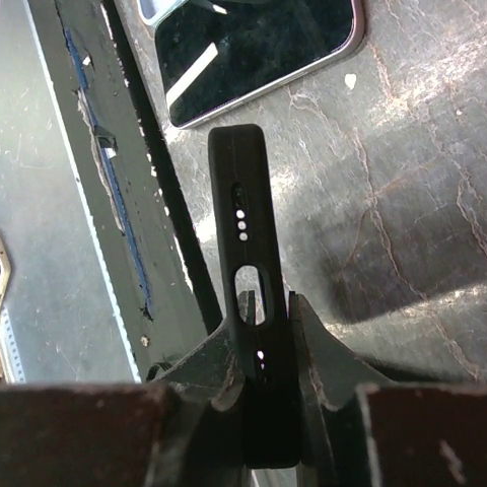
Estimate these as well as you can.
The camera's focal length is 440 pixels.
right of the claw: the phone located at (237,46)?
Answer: No
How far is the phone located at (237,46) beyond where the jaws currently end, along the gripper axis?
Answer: 6.1in
